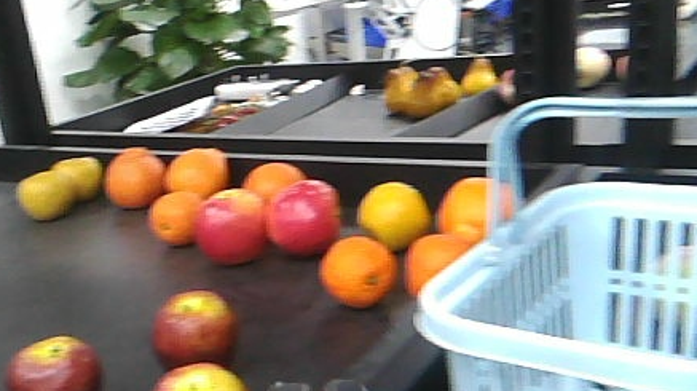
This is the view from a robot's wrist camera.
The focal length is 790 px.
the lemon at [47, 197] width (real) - 0.09 metres.
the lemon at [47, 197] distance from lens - 1.27 metres.
